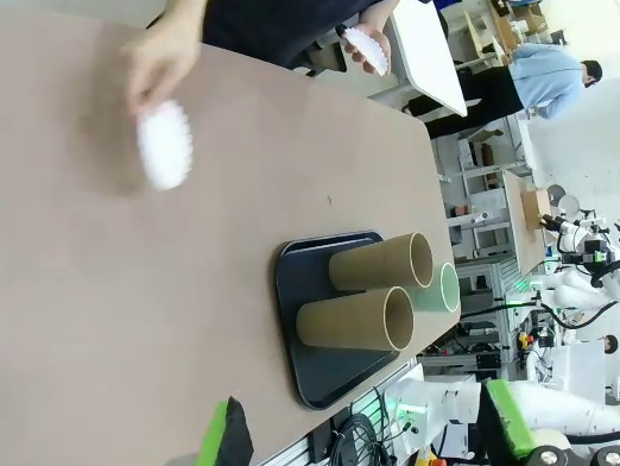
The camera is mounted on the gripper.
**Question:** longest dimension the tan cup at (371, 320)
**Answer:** 16.8 centimetres

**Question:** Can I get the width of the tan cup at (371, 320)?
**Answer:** 7.3 centimetres

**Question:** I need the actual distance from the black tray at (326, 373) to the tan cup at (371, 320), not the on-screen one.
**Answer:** 18.0 centimetres

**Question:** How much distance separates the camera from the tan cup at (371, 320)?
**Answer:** 54.4 centimetres

